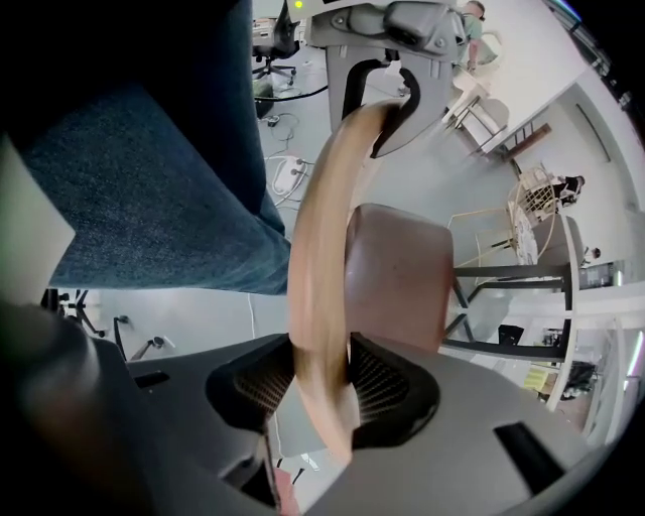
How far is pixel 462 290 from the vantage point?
80.3 cm

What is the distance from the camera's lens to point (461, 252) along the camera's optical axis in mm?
893

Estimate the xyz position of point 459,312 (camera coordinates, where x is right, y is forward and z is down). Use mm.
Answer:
(947, 820, 381)

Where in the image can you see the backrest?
[320,301]

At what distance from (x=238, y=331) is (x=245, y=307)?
12.3cm

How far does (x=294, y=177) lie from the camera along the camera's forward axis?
820 mm

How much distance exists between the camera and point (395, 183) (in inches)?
36.01

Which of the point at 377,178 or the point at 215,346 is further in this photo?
the point at 377,178

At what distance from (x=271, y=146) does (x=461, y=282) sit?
1.564 metres

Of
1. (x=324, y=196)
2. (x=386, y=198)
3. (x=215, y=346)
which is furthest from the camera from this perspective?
(x=386, y=198)

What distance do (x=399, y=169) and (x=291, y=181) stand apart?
0.775m

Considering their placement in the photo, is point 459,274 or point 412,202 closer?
point 459,274

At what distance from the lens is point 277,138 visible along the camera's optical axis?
84.7 centimetres

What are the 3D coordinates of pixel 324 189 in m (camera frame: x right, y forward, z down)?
(0.000, 0.087, -0.041)

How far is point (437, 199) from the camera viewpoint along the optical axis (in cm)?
94.6

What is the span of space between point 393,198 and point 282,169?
71.7 centimetres

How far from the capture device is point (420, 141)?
41.77 inches

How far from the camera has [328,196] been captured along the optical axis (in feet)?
0.282
